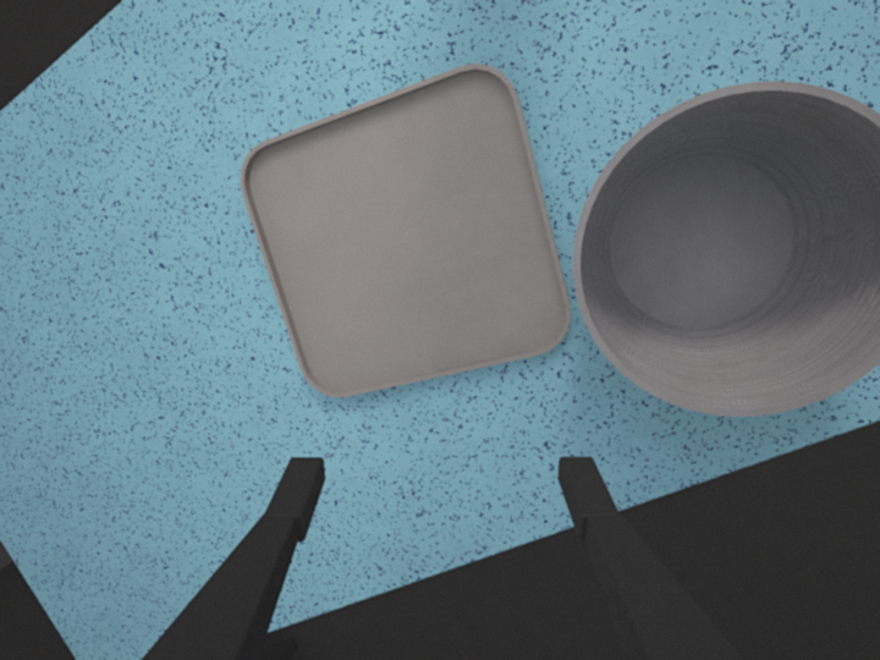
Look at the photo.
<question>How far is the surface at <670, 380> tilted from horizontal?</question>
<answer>86 deg</answer>
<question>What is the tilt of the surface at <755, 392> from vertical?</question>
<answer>3 deg</answer>
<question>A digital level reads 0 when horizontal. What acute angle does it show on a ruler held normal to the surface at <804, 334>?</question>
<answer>11 deg</answer>
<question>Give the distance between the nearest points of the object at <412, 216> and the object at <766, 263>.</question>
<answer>1.1 inches</answer>
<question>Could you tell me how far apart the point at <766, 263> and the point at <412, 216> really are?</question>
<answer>10.5 inches</answer>
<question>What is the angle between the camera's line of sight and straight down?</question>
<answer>19 deg</answer>
